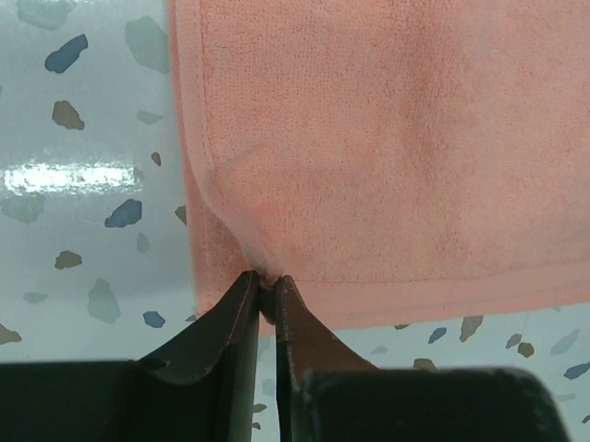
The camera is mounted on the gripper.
Q: how far the cloth seen at (398, 117) from the point at (59, 301)
Answer in centimetres.
A: 15.2
Q: At what distance from the camera does the cloth seen at (398, 117) appear, in centimetres?
A: 15.5
Q: I want the depth gap: how far behind the point at (227, 298) is the point at (255, 210), in centimetres?
A: 4.8
Q: From the camera, how far is the point at (233, 294), in centimetres?
A: 11.8
Q: How far off is the point at (59, 301) from whoever took this picture, in centimetres?
A: 16.1
Q: Is the point at (183, 31) more in the foreground than the point at (308, 179)?
A: Yes
Q: What's the range from the camera to the point at (499, 171), in centimetres?
A: 17.2
